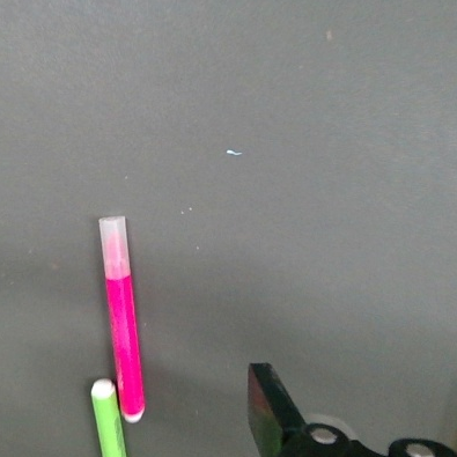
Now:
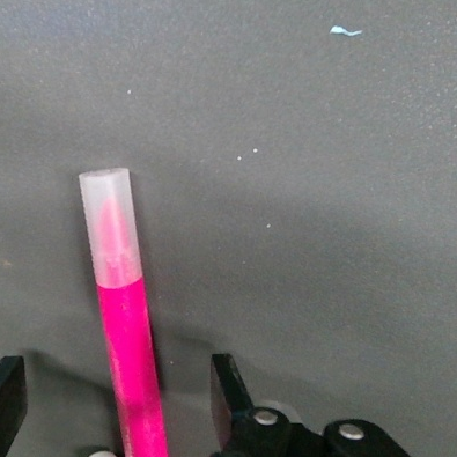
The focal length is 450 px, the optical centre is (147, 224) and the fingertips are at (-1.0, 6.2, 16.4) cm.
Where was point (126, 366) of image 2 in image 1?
[120, 324]
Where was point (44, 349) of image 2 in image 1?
[71, 316]
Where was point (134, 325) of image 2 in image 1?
[125, 301]
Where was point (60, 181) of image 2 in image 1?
[87, 222]
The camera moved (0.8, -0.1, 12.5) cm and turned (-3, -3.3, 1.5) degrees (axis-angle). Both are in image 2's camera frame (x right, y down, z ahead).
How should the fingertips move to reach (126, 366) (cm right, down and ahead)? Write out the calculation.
In image 1: (120, 324)
Lens distortion: small
Corrected for the turn = (120, 324) rotated by (3, 3.3, -1.5) degrees = (148, 300)
Disparity in y = 300 - 366 = -66 px
Pixels from centre = 300 - 224 = 76 px
Depth = (focal length * move down - pixels from centre * move ahead) / disparity = (450 * (-0.1) - 76 * 12.5) / (-66) = (-45 - 950) / (-66) = -995 / (-66) = 15.1 cm
Right of the camera = (x - centre x) * depth / focal length = (126 - 147) * 15.1 / 450 = -0.7 cm
Down from the camera = (y - centre y) * depth / focal length = (366 - 224) * 15.1 / 450 = 4.8 cm
Offset = (right, down, depth) - fingertips = (-0.7, 4.8, 15.1) - (-1.0, 6.2, 16.4) = (0.3, -1.4, -1.3) cm
Would closing now pinch that exact spot? maybe
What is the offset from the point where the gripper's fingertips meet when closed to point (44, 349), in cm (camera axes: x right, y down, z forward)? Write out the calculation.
In image 1: (71, 316)
Lens distortion: small
Corrected for the turn = (71, 316) rotated by (3, 3.3, -1.5) degrees = (100, 293)
Disparity in x = 100 - 44 = 56 px
Pixels from centre = 100 - 147 = -47 px
Depth = (focal length * move right - pixels from centre * move ahead) / disparity = (450 * 0.8 - (-47) * 12.5) / 56 = (360 - (-587.5)) / 56 = 947.5 / 56 = 16.9 cm
Right of the camera = (x - centre x) * depth / focal length = (44 - 147) * 16.9 / 450 = -3.9 cm
Down from the camera = (y - centre y) * depth / focal length = (349 - 224) * 16.9 / 450 = 4.7 cm
Offset = (right, down, depth) - fingertips = (-3.9, 4.7, 16.9) - (-1.0, 6.2, 16.4) = (-2.9, -1.5, 0.5) cm
Would closing now pinch that exact spot? maybe
